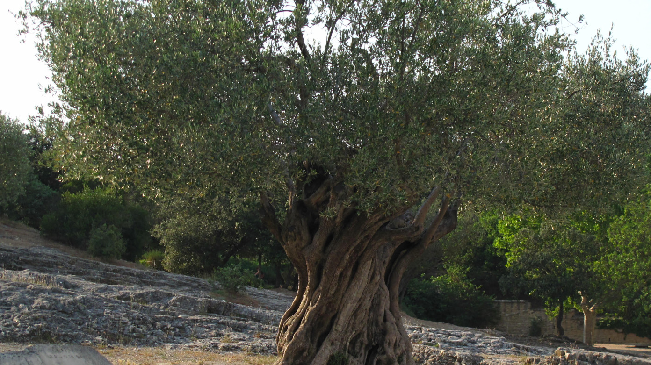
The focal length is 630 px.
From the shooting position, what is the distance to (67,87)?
10.5m

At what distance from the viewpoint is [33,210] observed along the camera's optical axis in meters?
42.7

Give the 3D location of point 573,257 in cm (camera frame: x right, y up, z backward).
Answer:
(1288, -389, -3255)

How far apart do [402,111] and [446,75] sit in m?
1.06

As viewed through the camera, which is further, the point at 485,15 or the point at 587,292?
the point at 587,292

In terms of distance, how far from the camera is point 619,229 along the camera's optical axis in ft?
89.0

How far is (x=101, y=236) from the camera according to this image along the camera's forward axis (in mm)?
35101

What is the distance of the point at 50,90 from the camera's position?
11.0 meters

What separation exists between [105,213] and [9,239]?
597 centimetres

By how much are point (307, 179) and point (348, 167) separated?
986 millimetres

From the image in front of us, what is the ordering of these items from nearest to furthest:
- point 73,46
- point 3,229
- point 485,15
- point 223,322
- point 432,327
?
point 73,46 → point 485,15 → point 223,322 → point 432,327 → point 3,229

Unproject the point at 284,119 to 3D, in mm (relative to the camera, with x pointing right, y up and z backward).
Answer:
(-698, 1063, -10706)

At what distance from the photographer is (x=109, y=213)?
128 feet

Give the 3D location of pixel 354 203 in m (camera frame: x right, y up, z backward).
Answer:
(0.54, -0.38, -11.65)

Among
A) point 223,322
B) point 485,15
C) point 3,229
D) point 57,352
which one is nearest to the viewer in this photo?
point 57,352

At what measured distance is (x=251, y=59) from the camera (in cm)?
1109

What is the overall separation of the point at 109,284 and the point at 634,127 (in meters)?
19.6

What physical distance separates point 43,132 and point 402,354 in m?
8.04

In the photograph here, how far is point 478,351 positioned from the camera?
826 inches

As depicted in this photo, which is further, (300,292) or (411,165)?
(300,292)

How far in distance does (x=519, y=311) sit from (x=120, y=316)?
2947cm

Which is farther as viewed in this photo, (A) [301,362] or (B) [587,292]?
(B) [587,292]

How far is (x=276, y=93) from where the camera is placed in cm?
1086
